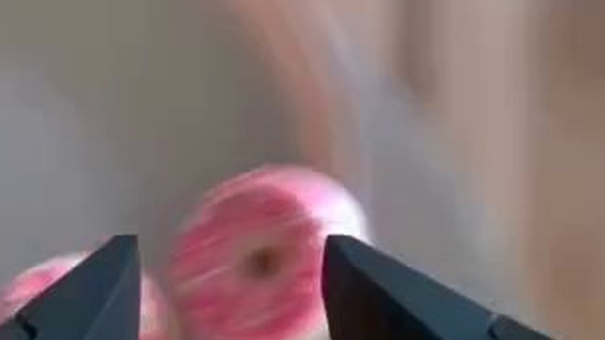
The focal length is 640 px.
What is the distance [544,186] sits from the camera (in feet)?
0.700

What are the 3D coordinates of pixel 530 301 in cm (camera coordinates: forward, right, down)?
(20.3, 6.4, 3.8)

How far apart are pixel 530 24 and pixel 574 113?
0.106 feet

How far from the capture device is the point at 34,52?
0.595ft

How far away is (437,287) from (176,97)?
0.394 ft

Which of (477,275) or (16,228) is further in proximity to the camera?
(477,275)

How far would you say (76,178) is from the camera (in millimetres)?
175

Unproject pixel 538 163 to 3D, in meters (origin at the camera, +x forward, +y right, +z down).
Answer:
(0.215, 0.071, -0.002)

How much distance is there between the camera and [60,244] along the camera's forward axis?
170mm

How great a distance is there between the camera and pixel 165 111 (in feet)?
0.614

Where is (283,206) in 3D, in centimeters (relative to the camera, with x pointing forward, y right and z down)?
(16.3, -0.5, 0.9)

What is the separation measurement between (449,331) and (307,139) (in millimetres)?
124

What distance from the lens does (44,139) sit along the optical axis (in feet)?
0.577

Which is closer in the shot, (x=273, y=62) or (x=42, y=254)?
(x=42, y=254)

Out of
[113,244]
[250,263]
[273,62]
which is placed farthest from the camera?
[273,62]

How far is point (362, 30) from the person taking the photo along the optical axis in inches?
8.44

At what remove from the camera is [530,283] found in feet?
0.669

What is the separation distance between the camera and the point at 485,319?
0.080m

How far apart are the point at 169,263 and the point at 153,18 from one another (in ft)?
0.248

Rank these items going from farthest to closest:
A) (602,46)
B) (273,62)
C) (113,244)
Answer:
(602,46) > (273,62) > (113,244)

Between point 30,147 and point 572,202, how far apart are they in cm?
16.4

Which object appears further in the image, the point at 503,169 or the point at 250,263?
the point at 503,169
